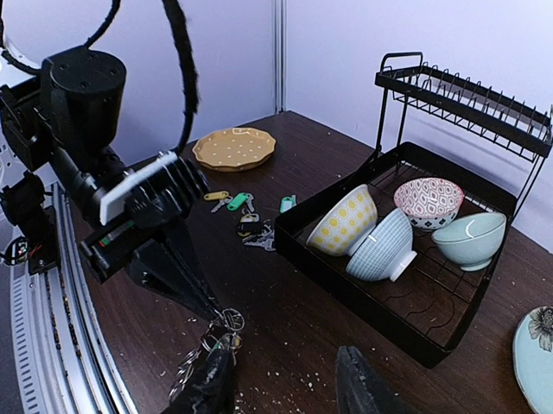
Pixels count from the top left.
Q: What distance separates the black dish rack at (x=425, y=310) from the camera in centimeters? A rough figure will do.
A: 34 centimetres.
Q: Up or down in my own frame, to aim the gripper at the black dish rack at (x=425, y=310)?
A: Down.
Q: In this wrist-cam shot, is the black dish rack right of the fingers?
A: Yes.
